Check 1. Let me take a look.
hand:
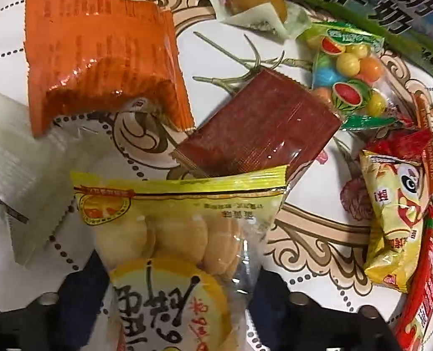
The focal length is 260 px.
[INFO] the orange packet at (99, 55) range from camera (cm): 9.2
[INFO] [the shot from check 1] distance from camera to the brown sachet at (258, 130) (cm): 12.8
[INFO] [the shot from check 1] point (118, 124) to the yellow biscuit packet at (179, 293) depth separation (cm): 4.9
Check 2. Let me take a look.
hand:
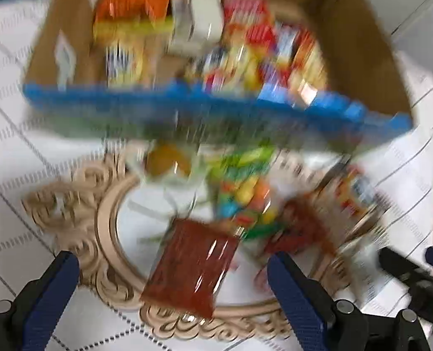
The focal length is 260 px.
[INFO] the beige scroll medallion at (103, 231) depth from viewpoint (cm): 21.1
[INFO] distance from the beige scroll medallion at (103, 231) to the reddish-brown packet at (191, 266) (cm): 8.5
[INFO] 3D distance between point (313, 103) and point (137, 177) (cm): 17.0
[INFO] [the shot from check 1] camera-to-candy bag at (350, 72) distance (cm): 14.2
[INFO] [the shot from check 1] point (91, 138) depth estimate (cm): 11.2
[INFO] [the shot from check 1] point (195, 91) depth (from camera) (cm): 13.7
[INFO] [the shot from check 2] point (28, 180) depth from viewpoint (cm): 19.8
